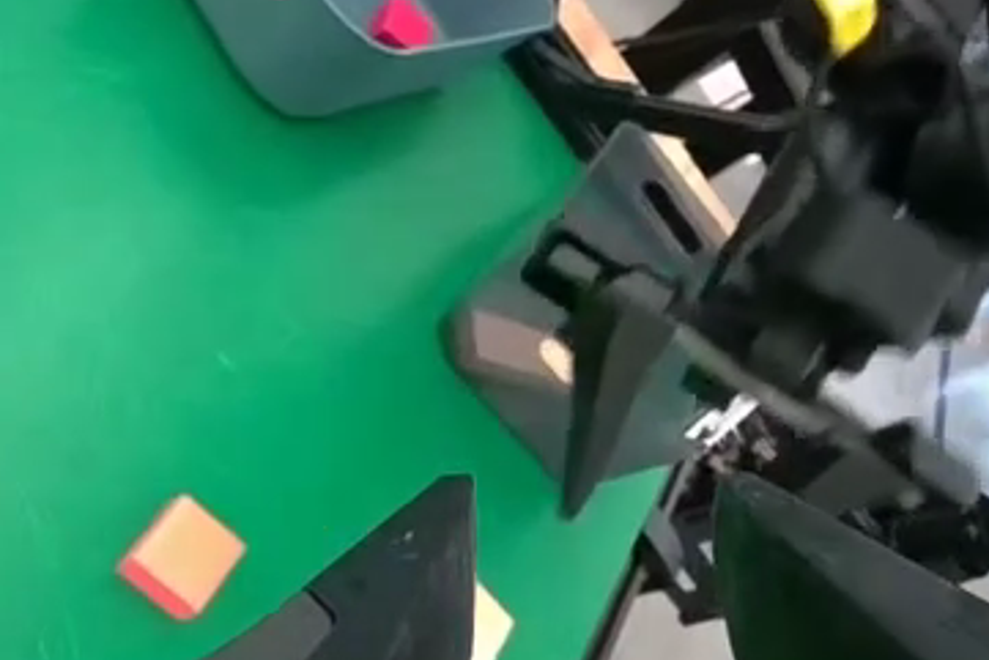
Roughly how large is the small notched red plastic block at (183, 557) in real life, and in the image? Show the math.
Actual span ≈ 3.4 cm
Endpoints: (151, 598), (215, 518)
Span in pixels = √((215 − 151)² + (598 − 518)²) = 102 px
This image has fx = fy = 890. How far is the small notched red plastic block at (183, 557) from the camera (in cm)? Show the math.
Distance = focal length × actual span / span in pixels = 890 × 3.4 / 102 = 29.7 cm
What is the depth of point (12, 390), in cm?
30.5
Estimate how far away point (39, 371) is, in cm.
31.4
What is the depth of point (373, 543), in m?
0.08
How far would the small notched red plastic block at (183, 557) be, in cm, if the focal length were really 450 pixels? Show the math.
Distance = focal length × actual span / span in pixels = 450 × 3.4 / 102 = 15.0 cm
